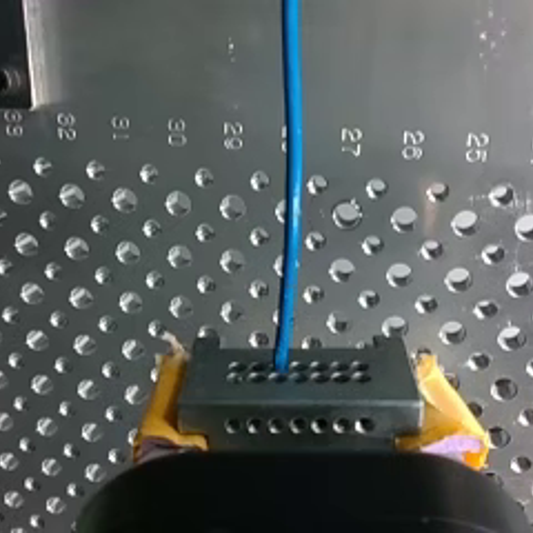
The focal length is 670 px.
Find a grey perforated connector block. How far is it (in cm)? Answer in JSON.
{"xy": [340, 405], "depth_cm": 10.9}
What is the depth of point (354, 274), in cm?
23.6
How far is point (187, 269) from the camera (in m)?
0.25
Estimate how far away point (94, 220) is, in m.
0.24
